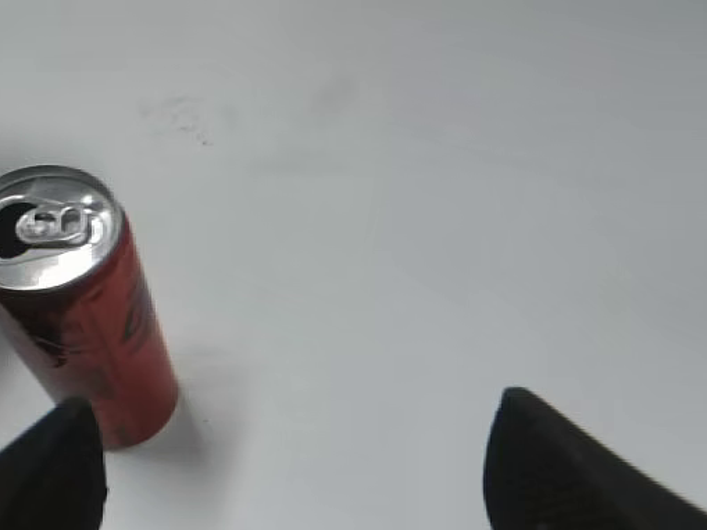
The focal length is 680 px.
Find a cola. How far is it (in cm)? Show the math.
Position in the image: (82, 312)
Edges: (12, 345), (141, 266)
Apparent span = √((141 − 12)² + (345 − 266)²) = 151 px
Physical span ≈ 5.3 cm
Depth = focal length × physical span ÷ apparent span = 680 × 5.3 ÷ 151 = 23.9 cm
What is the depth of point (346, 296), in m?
0.38
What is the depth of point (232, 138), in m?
0.44
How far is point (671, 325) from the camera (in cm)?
37.3
